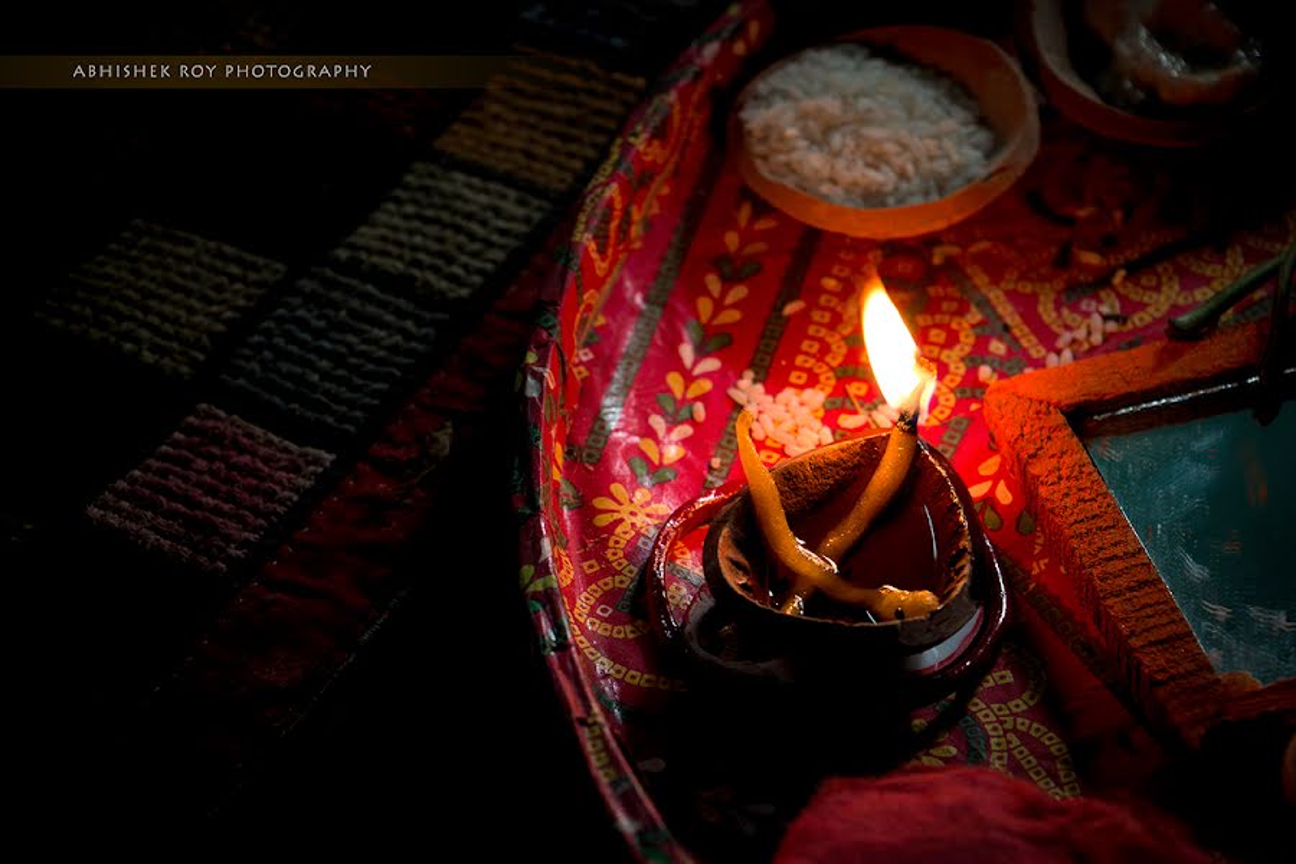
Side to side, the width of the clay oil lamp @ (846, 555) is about 6.7 cm.
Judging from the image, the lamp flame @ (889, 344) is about 2.9 cm long.
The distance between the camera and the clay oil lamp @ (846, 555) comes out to 30.2 cm.
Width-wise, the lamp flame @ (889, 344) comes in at 1.1 cm.
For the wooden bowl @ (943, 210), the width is 8.1 cm.
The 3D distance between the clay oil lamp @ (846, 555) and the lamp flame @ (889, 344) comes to 4.8 cm.
